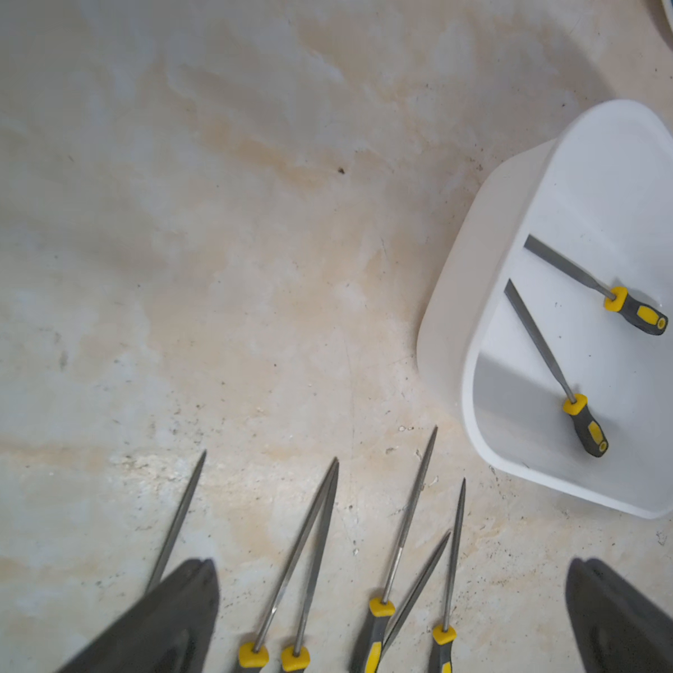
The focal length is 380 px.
In tool coordinates, the vertical delta from the gripper's pointing axis to the white storage box seen at (x=634, y=174) is 8 centimetres up.
In the photo, the white storage box seen at (x=634, y=174) is found to the right of the gripper.
In the pointing direction, the distance still to close between the jaws and the white storage box seen at (x=634, y=174) is 15 centimetres.
